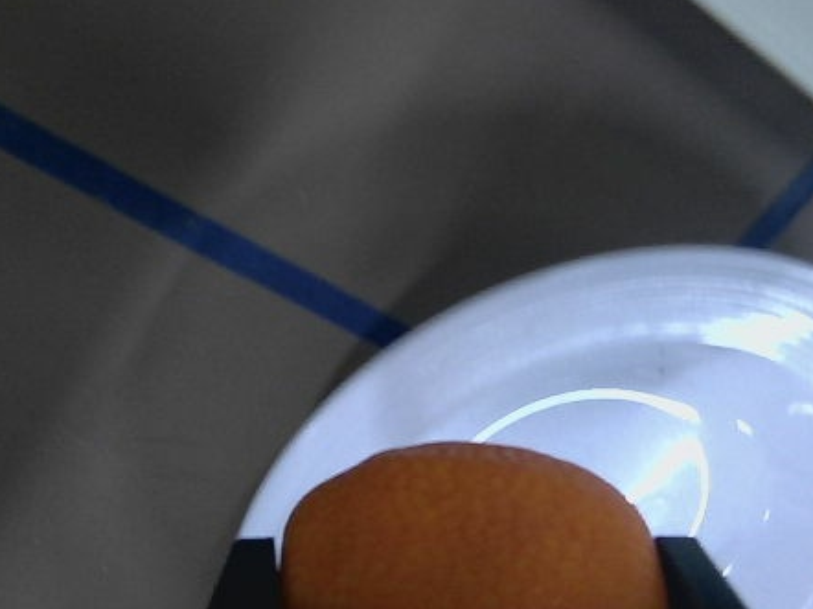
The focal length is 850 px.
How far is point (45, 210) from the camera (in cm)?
20.0
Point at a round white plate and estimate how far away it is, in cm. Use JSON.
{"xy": [749, 396], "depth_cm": 25.0}
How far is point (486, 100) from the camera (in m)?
0.21
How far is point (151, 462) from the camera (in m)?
0.23
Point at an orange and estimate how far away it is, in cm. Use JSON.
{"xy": [464, 576], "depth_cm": 12.8}
